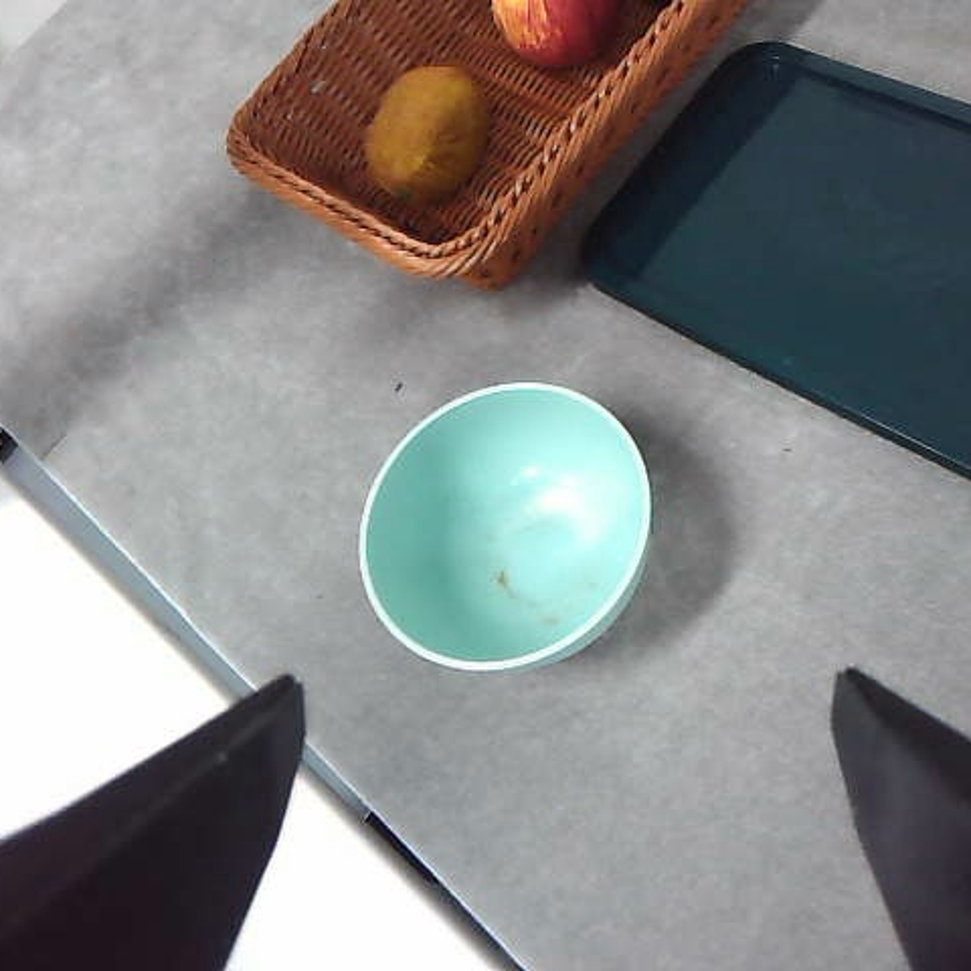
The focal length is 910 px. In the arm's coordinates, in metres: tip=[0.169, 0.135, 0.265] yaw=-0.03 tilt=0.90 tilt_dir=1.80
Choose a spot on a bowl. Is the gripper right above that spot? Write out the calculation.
Bowl: at (504, 526)
Where the gripper would land: (777, 871)
Gap right in the image: about -0.105 m
Gap up in the image: about 0.143 m
Image right, in the arm's axes = (cos(yaw), sin(yaw)) = (cos(-0.03), sin(-0.03)) = (1.000, -0.030)
Image up, in the arm's axes = (-sin(yaw), cos(yaw)) = (0.030, 1.000)
Move = gap right * image right + gap up * image up = -0.105 * (1.000, -0.030) + 0.143 * (0.030, 1.000) = (-0.101, 0.146) m
Goal = tip + move = (0.169, 0.135) + (-0.101, 0.146) = (0.068, 0.281) m
Distance to move = sqrt((-0.101)^2 + 0.146^2) = 0.178 m
Lined up (within 0.02 m)? 0.178 >= 0.02, so no
